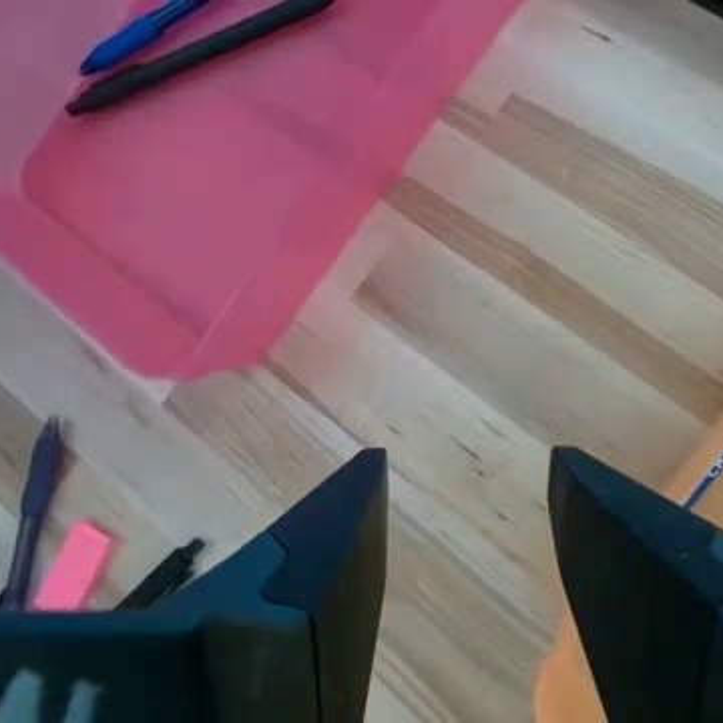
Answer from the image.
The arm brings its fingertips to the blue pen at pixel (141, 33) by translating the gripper 5.5 in left, 3.7 in up and 9.8 in forward.
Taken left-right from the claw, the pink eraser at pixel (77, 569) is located 6.4 in left.
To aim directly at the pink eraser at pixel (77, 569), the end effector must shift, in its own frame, down.
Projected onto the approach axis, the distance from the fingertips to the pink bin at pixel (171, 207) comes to 8.5 in.
